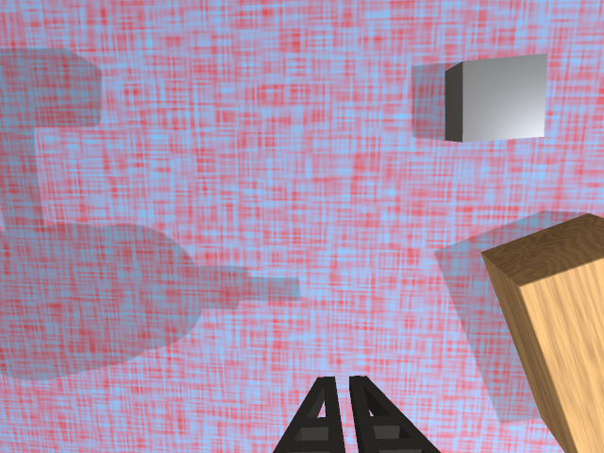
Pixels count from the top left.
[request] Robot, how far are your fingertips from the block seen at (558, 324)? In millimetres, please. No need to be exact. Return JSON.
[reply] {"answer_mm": 97}
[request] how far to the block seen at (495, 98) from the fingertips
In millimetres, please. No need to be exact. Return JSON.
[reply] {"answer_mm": 120}
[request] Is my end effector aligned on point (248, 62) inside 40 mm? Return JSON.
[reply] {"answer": false}
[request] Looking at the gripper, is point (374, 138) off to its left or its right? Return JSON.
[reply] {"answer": "right"}
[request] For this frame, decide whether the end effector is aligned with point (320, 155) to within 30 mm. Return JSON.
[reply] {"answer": false}
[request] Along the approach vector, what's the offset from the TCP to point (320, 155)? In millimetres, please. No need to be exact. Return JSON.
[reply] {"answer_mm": 104}
